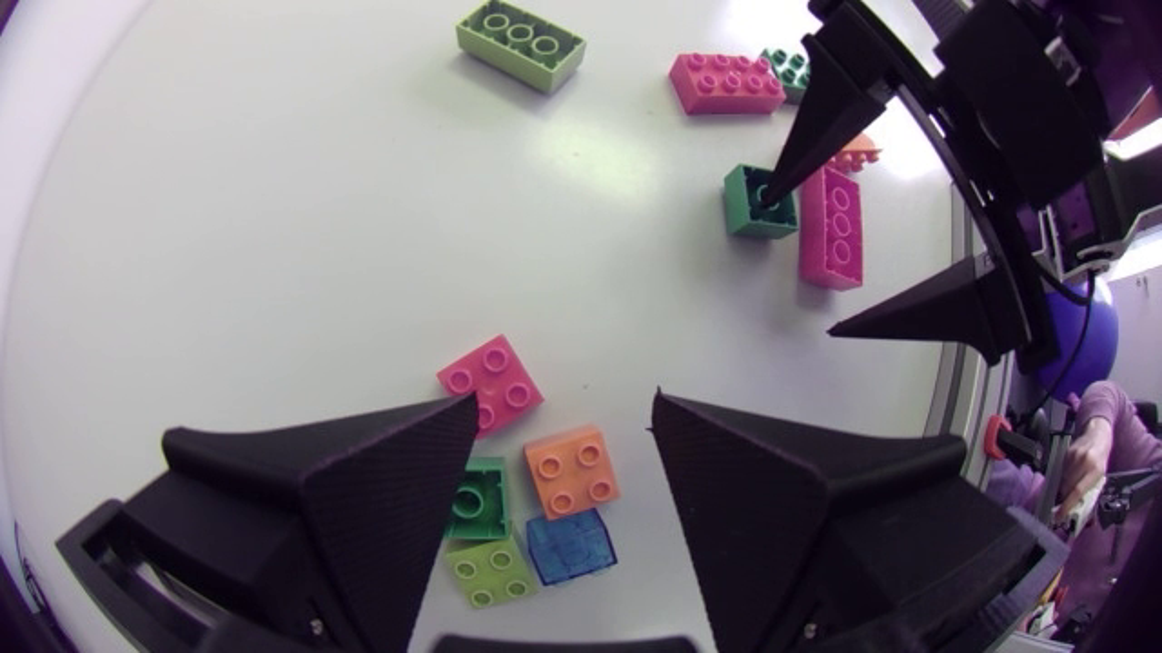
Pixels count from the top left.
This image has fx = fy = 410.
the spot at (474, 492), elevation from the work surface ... 22 millimetres.
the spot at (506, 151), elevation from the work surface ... 0 millimetres.
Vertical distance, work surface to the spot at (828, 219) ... 18 millimetres.
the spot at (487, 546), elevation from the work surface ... 20 millimetres.
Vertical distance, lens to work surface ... 179 millimetres.
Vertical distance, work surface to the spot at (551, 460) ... 20 millimetres.
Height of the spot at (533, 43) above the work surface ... 21 millimetres.
